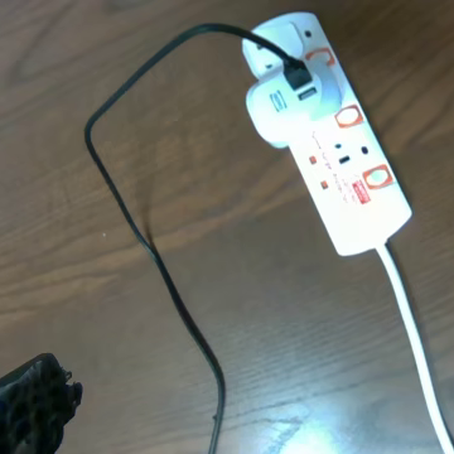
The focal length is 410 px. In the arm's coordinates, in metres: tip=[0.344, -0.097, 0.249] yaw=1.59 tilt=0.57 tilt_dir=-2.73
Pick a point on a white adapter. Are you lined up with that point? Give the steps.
White adapter: pixel (310, 119)
Where the gripper would land: (328, 295)
Gap right in the picture ≈ -0.008 m
Gap up in the picture ≈ 0.131 m
Picture right, in the arm's axes = (cos(yaw), sin(yaw)) = (cos(1.59), sin(1.59)) = (-0.019, 1.000)
Picture up, in the arm's axes = (-sin(yaw), cos(yaw)) = (-1.000, -0.019)
Move = gap right · picture right + gap up · picture up = -0.008 · (-0.019, 1.000) + 0.131 · (-1.000, -0.019) = (-0.131, -0.010) m
New position = tip + move = (0.344, -0.097) + (-0.131, -0.010) = (0.213, -0.107) m
Distance to move = √((-0.131)² + (-0.010)²) = 0.131 m
Lined up (within 0.02 m)? 0.131 ≥ 0.02, so no
